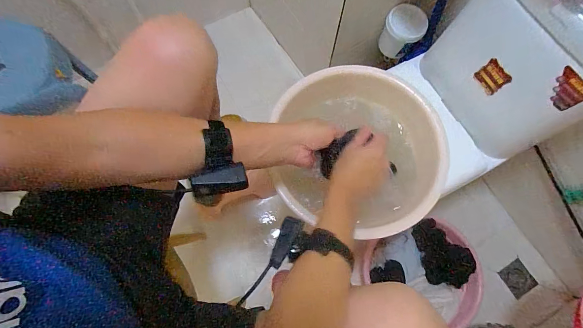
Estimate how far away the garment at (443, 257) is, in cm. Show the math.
Endpoints: (410, 233), (468, 280)
Physical span ~ 24.4 cm
Span in the image = sqrt((468 - 410)**2 + (280 - 233)**2) = 75 px
Focal length ~ 290 px
Distance = focal length * physical span / span in the image = 290 * 24.4 / 75 = 94.3 cm
